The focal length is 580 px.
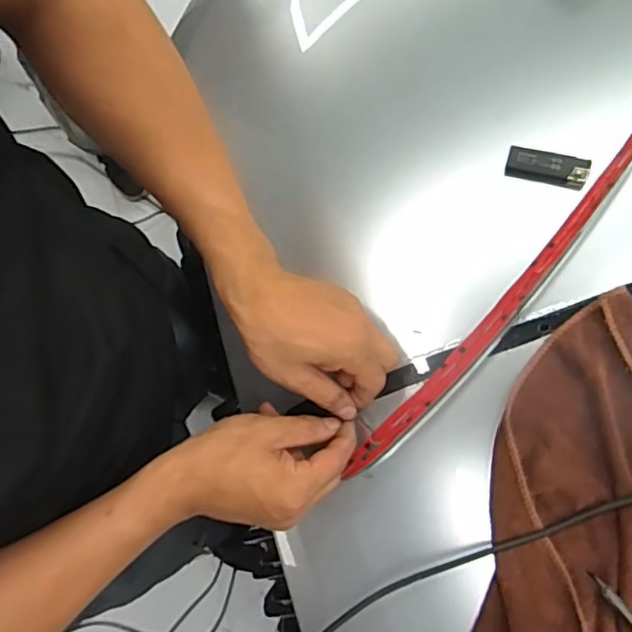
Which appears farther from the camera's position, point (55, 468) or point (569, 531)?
point (569, 531)

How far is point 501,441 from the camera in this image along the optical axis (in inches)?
17.64

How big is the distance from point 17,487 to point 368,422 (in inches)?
10.40

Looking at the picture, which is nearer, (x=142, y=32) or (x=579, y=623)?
(x=142, y=32)

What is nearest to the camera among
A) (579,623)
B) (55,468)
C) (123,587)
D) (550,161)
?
(55,468)

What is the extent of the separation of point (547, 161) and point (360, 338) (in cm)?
22.9

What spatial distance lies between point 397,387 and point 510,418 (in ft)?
0.311

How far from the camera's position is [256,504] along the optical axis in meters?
0.412

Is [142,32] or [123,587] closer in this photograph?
[142,32]

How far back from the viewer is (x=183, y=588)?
1.317 metres

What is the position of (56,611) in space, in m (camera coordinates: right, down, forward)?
(-0.158, 0.181, 0.370)

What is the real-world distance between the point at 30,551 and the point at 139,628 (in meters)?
1.119

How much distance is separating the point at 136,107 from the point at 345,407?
0.260 meters

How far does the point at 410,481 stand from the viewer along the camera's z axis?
0.913 m

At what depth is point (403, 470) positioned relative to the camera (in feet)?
3.037

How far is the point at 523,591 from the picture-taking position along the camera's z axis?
1.410ft

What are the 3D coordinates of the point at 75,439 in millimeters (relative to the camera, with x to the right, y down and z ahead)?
(-147, 75, 367)

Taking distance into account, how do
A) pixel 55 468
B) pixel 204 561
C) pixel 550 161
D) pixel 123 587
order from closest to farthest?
pixel 55 468 → pixel 550 161 → pixel 123 587 → pixel 204 561

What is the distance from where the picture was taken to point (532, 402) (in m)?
0.452

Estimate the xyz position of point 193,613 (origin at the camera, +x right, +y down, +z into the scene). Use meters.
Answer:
(-0.275, 0.673, 1.353)

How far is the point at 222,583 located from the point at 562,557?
110.1 cm

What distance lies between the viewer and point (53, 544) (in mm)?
376

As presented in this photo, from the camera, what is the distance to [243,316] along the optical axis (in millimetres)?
418
